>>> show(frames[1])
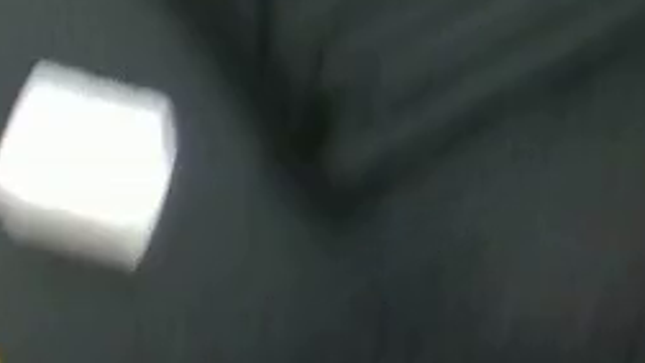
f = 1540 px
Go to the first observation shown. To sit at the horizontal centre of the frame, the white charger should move right.
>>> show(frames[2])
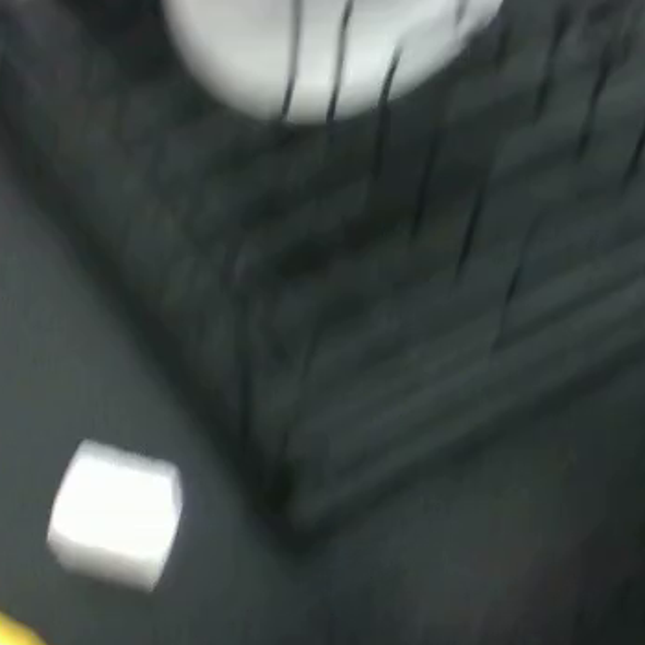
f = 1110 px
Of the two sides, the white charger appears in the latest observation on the left.
